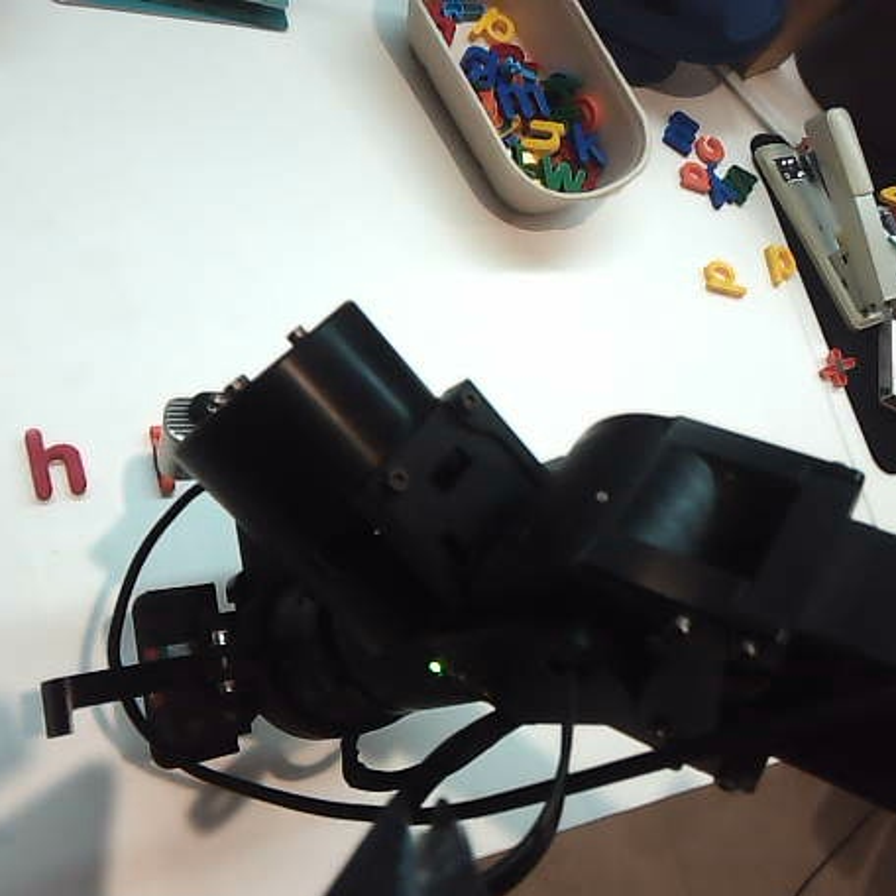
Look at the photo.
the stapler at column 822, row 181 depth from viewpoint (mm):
672
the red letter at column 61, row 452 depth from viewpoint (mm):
398
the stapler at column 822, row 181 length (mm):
149
